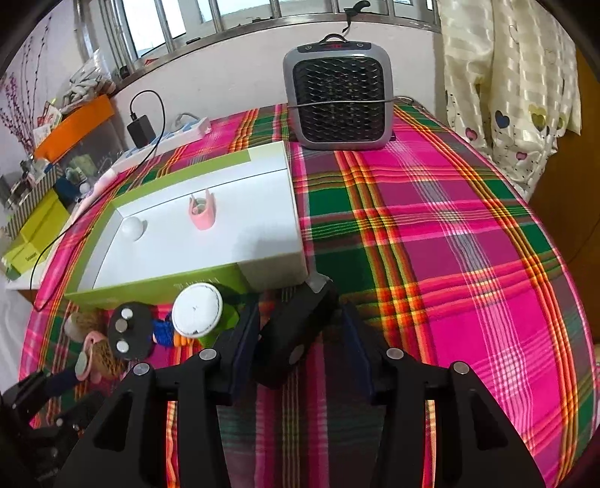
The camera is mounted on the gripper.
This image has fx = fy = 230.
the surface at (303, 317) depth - 11 cm.
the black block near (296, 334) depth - 11 cm.
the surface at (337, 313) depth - 13 cm.
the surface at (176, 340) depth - 13 cm.
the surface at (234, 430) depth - 10 cm.
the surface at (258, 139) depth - 30 cm.
